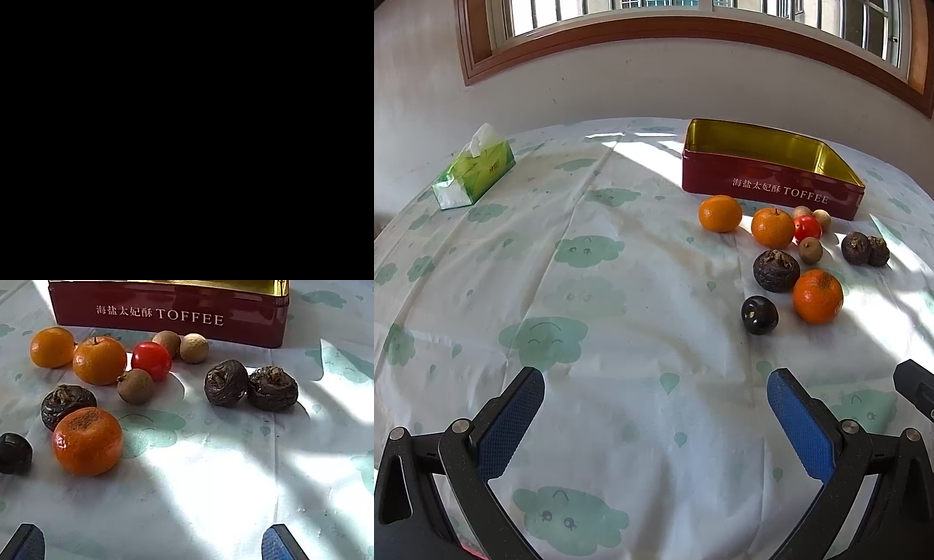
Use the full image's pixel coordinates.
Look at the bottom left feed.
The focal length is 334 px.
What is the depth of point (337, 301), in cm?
34.3
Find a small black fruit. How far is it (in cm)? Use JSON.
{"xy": [12, 454], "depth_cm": 19.4}
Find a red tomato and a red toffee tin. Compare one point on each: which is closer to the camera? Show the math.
Red tomato: at (151, 360), depth ≈ 24.0 cm
Red toffee tin: at (169, 319), depth ≈ 28.8 cm
Depths: 24.0 < 28.8
Closer to the camera: red tomato
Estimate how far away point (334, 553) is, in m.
0.154
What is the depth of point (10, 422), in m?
0.237
